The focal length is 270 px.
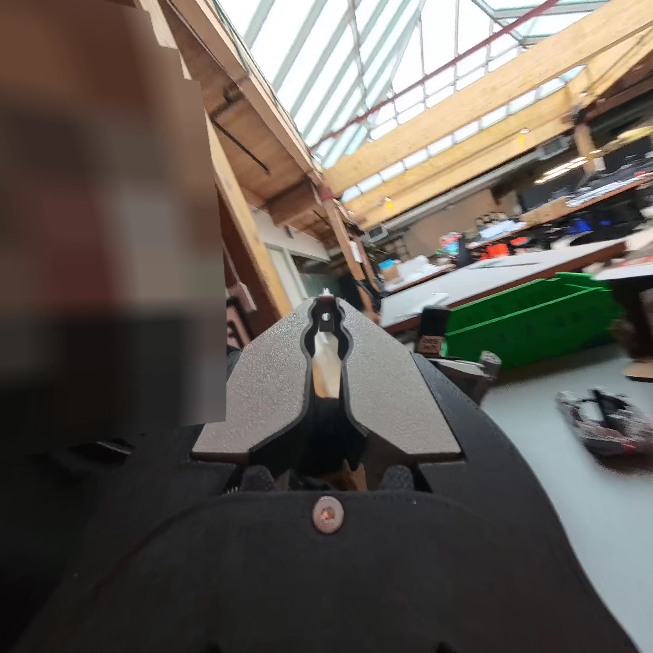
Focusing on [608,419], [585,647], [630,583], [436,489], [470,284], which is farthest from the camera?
[470,284]

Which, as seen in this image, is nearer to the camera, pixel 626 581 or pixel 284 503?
pixel 284 503

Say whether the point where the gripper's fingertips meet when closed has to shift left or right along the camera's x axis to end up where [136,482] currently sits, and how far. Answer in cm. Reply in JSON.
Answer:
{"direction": "left", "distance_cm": 4.0}

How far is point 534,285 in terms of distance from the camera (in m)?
0.639

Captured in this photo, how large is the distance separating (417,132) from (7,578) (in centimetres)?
612.7

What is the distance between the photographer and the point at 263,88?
3104 millimetres

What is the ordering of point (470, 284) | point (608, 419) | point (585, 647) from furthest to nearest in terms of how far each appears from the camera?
point (470, 284)
point (608, 419)
point (585, 647)

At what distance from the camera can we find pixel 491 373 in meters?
0.283

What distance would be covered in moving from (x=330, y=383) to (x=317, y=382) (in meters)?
2.399

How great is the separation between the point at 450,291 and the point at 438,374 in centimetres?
118.3

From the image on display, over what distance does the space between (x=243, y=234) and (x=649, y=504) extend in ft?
3.863

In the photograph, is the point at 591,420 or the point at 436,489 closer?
the point at 436,489

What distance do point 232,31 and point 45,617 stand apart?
379.0 cm

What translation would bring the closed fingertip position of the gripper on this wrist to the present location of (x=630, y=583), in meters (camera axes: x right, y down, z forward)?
(0.209, 0.190, 0.035)

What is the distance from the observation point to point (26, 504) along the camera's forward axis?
19.7 cm

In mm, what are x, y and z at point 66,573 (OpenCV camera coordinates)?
(-183, 174, 193)

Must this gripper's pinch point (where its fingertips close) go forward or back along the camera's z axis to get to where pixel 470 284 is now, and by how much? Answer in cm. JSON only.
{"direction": "forward", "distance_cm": 99.9}

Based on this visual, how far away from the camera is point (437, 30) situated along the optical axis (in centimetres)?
470.7

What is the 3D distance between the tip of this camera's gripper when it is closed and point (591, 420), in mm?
346

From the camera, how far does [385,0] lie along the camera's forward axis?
4088mm

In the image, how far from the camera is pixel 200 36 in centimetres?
213.6

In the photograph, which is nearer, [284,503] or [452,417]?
[284,503]

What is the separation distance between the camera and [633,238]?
155.7 cm

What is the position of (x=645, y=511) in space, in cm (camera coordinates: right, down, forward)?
(26.0, 15.0, 22.3)

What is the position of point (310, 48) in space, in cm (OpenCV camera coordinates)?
(-22.7, -398.0, 392.6)

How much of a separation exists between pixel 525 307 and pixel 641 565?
1.853 ft

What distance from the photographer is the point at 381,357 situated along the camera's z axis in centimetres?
9.4
